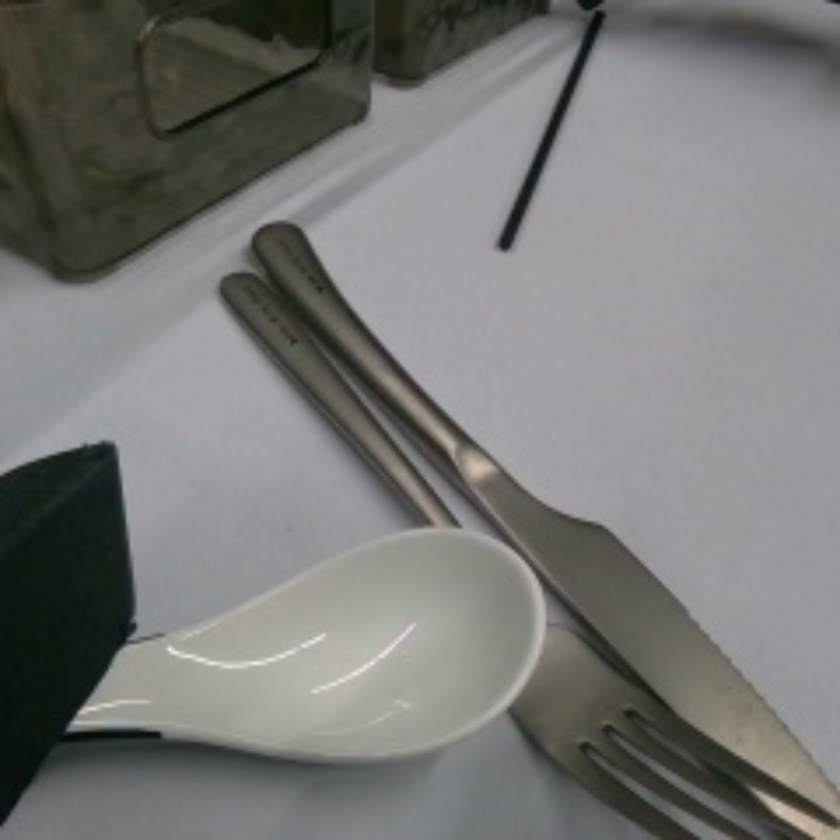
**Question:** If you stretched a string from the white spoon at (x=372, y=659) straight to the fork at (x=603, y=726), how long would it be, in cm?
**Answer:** About 4.5 cm

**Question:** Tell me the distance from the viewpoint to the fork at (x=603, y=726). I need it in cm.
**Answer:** About 14.2 cm

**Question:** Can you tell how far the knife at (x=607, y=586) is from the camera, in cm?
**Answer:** About 16.3 cm

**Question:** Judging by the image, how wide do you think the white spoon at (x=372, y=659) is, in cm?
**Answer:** About 3.5 cm

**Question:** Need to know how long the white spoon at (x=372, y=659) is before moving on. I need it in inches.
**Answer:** About 2.8 in

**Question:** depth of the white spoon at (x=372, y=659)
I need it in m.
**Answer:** About 0.139 m

